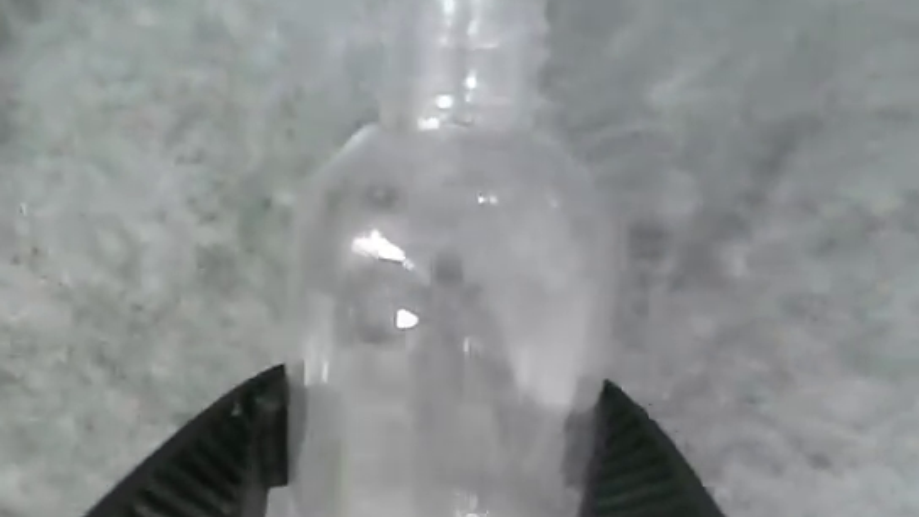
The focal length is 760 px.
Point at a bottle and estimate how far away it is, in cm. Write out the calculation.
Pixel: (455, 269)
Edge pixels: (295, 329), (603, 346)
Size in the image = sqrt((603 - 295)^2 + (346 - 329)^2) = 308 px
Physical size ≈ 5.3 cm
Distance from the camera = focal length * physical size / size in the image = 760 * 5.3 / 308 = 13.1 cm
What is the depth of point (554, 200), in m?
0.12
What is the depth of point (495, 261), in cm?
12.1
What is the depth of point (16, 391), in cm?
14.0
